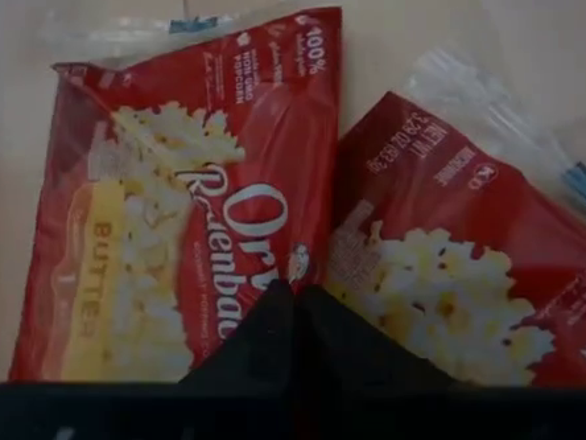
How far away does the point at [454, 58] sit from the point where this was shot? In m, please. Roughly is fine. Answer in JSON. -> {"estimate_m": 0.12}
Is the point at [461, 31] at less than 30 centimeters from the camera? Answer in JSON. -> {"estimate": true}
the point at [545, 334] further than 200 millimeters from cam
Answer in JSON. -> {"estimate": false}
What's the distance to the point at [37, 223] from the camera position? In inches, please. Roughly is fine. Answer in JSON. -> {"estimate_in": 5}
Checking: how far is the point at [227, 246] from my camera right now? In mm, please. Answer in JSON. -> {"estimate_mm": 116}
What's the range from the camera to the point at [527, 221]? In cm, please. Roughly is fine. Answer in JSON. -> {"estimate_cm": 10}
